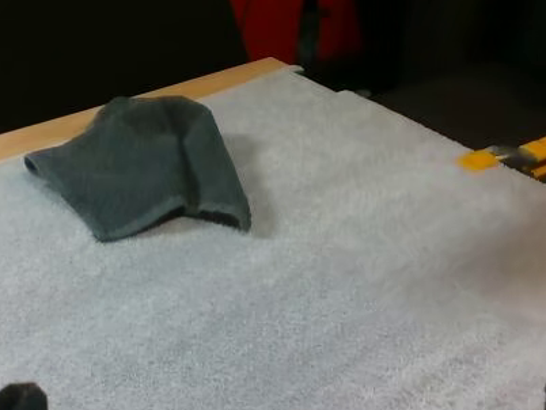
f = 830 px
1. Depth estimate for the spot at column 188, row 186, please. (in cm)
72.0
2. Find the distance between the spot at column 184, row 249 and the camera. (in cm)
67.4
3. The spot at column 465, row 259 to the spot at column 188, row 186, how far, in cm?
24.2
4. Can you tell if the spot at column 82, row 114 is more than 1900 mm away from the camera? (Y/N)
N
